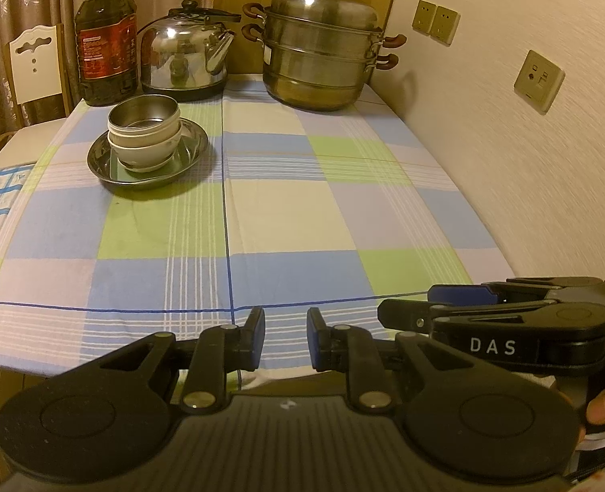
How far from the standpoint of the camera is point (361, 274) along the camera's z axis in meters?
0.39

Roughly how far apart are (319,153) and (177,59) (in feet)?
1.31

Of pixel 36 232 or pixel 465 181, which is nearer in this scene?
pixel 36 232

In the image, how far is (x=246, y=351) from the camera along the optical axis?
0.10m

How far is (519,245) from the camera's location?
436 mm

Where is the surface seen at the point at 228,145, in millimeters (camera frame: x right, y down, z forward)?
(-137, -187, 527)

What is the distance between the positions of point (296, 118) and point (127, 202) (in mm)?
409

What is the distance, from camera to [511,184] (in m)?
0.44

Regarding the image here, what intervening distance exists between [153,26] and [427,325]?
781 mm

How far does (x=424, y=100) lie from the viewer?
0.65 metres

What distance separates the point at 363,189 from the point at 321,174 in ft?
0.26

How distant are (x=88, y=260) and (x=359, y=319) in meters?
0.35

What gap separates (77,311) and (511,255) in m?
0.68

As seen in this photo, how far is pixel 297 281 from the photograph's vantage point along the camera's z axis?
36.7cm

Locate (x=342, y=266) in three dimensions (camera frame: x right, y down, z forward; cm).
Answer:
(5.2, 2.7, 39.1)

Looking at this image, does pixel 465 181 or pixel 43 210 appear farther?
pixel 465 181

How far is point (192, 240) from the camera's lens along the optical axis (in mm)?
379

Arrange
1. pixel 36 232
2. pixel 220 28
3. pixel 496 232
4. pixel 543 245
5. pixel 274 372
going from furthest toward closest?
pixel 220 28 → pixel 496 232 → pixel 543 245 → pixel 36 232 → pixel 274 372

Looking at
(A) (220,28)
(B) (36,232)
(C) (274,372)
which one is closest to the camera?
(C) (274,372)

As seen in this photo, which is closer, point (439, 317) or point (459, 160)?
point (439, 317)

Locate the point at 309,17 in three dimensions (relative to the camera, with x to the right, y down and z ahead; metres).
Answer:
(0.021, -0.474, 0.492)

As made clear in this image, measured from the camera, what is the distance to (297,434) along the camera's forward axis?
5.1 cm

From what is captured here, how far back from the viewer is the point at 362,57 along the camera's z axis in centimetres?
57.0
